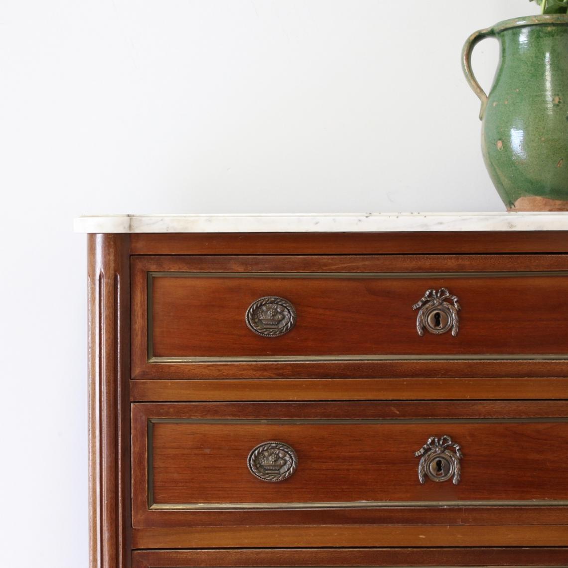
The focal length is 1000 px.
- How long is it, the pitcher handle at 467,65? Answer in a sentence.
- At full length, the pitcher handle at 467,65 measures close to 11.0 centimeters.
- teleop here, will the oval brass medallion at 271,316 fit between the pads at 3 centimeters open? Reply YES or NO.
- NO
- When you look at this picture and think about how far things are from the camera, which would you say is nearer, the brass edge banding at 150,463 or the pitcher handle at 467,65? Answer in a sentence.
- For the brass edge banding at 150,463 versus the pitcher handle at 467,65, closer to the camera is the brass edge banding.
